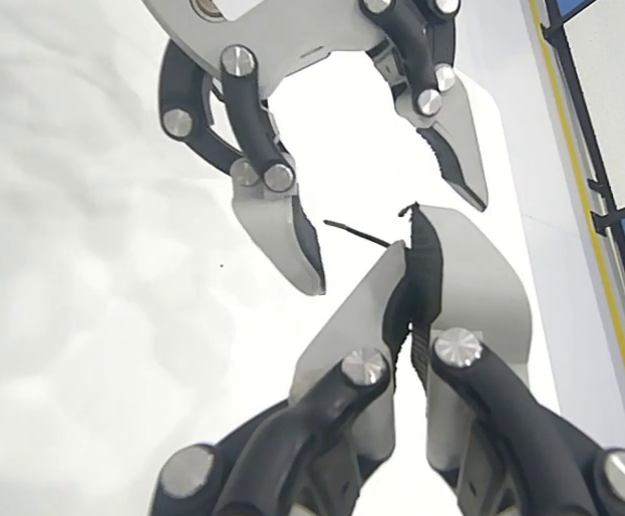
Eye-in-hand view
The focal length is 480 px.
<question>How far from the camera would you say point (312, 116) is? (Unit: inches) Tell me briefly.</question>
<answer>Point (312, 116) has a depth from the camera of 15 inches.</answer>
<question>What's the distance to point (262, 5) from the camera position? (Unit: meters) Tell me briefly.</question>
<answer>Seen from the camera, point (262, 5) lies at a depth of 0.13 meters.</answer>
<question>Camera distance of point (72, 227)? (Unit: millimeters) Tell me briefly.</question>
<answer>Point (72, 227) lies at roughly 269 millimeters from the camera.</answer>
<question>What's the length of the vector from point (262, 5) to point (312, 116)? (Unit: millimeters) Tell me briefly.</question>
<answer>distance from point (262, 5) to point (312, 116) is roughly 268 millimeters</answer>
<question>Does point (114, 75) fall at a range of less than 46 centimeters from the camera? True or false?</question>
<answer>true</answer>
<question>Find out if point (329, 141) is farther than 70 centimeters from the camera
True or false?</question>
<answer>false</answer>
